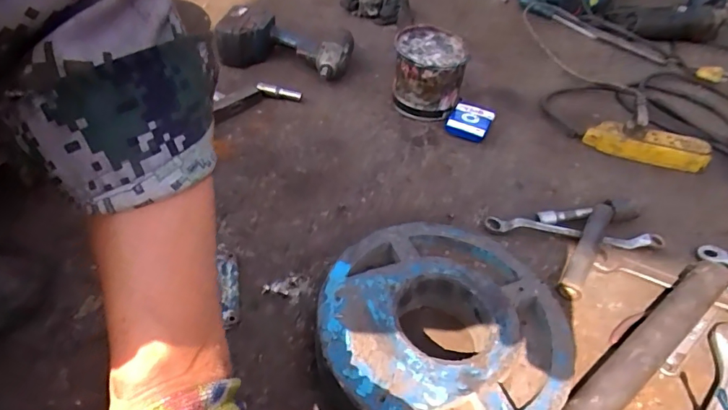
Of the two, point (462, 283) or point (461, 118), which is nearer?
point (462, 283)

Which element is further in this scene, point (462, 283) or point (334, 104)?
point (334, 104)

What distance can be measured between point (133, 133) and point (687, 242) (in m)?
0.674

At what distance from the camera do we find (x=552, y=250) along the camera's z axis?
0.609m

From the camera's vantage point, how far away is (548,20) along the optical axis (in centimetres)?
109.8

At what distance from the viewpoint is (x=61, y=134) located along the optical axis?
22.7 centimetres

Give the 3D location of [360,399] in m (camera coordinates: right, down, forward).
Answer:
(-0.003, 0.164, 0.392)

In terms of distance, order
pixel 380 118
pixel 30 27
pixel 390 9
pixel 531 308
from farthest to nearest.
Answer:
pixel 390 9 → pixel 380 118 → pixel 531 308 → pixel 30 27

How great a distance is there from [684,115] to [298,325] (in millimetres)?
731

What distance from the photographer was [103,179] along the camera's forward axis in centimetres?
23.5

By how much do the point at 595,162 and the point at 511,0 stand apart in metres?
0.606

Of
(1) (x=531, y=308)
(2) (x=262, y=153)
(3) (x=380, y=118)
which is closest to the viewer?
(1) (x=531, y=308)

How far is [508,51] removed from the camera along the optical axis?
94.9 centimetres

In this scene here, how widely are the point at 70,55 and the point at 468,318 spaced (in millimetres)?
431

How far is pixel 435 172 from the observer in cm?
69.5

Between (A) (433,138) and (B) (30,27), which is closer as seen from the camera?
(B) (30,27)

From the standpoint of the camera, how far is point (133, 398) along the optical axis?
0.226m

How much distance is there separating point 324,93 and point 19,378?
60.5 centimetres

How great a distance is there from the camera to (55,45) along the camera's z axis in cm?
22.4

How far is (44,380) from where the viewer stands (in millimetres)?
450

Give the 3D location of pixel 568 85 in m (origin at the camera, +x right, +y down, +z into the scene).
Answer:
(0.387, -0.226, 0.879)

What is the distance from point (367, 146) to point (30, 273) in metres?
0.467

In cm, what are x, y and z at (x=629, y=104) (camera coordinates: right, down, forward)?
(48.3, -18.3, 84.6)
